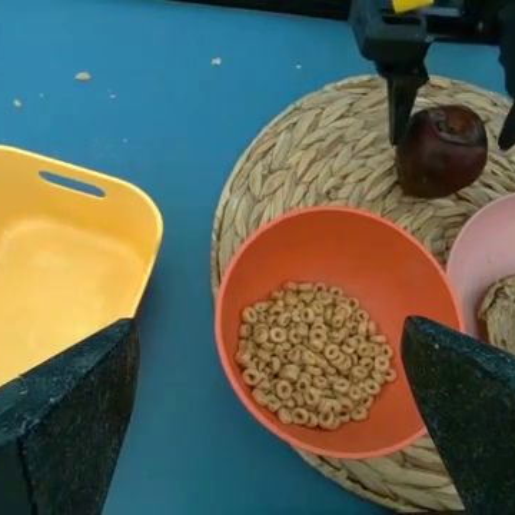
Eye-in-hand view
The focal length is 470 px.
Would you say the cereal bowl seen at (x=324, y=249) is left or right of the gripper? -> Right!
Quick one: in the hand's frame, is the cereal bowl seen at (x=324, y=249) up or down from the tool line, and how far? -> The gripper should go 4.6 cm down.
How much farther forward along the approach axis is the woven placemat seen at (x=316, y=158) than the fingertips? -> 30.1 cm more.
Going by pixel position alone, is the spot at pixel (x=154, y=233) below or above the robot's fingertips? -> The spot at pixel (x=154, y=233) appears above the robot's fingertips in the picture.
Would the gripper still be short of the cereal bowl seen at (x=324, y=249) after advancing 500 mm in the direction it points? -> No.
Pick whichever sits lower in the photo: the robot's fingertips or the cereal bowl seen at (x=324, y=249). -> The robot's fingertips are lower in the photo.
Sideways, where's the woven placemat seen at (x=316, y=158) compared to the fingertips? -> About 5.6 cm to the right.
